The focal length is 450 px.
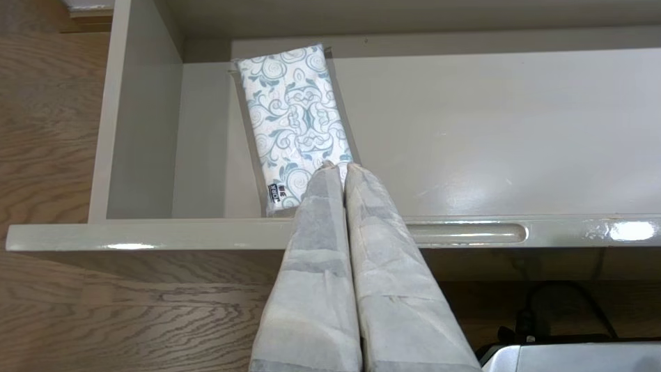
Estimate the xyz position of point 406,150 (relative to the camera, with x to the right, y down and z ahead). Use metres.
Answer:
(0.086, -0.040, 0.533)

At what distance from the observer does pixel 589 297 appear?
84.8 cm

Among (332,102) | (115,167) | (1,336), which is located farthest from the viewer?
(1,336)

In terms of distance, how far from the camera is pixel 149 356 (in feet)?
2.727

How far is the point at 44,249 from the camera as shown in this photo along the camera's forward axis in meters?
0.301

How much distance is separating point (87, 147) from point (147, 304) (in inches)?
14.64

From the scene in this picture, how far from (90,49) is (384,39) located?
0.801m

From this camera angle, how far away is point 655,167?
524 millimetres

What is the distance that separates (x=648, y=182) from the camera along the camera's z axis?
0.520 m

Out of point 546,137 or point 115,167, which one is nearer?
point 115,167

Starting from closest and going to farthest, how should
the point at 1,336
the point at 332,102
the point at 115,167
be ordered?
the point at 115,167
the point at 332,102
the point at 1,336

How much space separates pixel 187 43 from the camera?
0.572 metres

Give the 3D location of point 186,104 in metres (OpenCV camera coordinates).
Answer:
(-0.177, -0.100, 0.550)

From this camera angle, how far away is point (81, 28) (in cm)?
106.0

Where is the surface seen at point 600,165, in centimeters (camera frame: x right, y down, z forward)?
(29.9, -2.2, 52.6)

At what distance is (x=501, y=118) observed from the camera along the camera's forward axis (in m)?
0.543

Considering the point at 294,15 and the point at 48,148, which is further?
the point at 48,148

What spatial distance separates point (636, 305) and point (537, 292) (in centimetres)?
17.3

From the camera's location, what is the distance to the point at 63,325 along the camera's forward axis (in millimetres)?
849

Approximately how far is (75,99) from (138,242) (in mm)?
870

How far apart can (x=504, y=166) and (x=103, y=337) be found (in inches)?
30.51

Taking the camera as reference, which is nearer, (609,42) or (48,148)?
(609,42)

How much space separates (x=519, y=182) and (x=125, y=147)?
412mm
